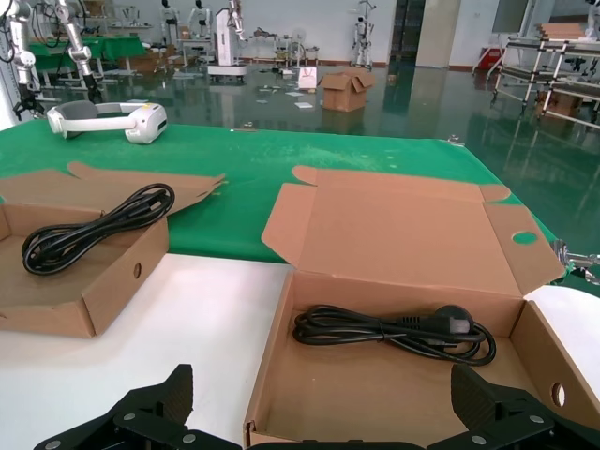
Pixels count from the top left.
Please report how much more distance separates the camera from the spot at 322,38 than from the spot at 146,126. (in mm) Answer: 5316 mm
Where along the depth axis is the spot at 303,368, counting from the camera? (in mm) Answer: 345 mm
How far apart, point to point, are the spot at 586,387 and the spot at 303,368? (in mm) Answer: 228 mm
